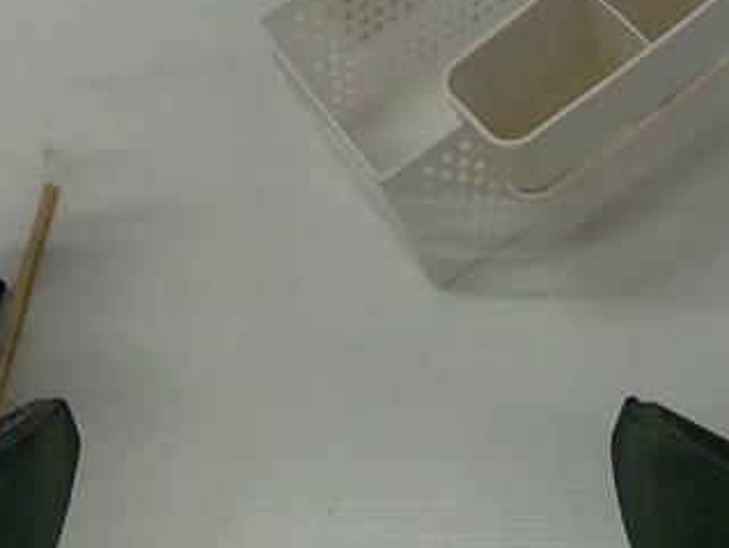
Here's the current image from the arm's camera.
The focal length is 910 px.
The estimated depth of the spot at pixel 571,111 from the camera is 0.307 m.
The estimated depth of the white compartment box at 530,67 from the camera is 0.343 m.
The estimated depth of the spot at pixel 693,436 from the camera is 0.119 m.
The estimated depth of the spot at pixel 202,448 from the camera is 0.441 m.
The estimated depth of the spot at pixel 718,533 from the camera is 0.107 m.
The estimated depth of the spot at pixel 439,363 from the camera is 0.424 m.
